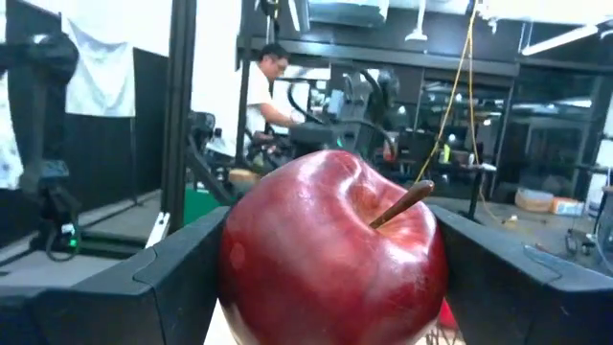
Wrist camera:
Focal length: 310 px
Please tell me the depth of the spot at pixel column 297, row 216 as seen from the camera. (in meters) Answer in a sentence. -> The estimated depth of the spot at pixel column 297, row 216 from the camera is 0.079 m.
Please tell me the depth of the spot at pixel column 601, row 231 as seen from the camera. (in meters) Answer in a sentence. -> The estimated depth of the spot at pixel column 601, row 231 from the camera is 3.031 m.
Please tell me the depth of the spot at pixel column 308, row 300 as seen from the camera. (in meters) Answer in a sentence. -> The estimated depth of the spot at pixel column 308, row 300 from the camera is 0.070 m.
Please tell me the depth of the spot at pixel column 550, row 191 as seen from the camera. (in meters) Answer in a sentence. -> The estimated depth of the spot at pixel column 550, row 191 from the camera is 4.559 m.
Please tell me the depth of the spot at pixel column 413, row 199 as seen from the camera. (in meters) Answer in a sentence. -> The estimated depth of the spot at pixel column 413, row 199 from the camera is 0.088 m.
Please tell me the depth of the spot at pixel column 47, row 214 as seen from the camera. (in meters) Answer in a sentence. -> The estimated depth of the spot at pixel column 47, row 214 from the camera is 0.590 m.
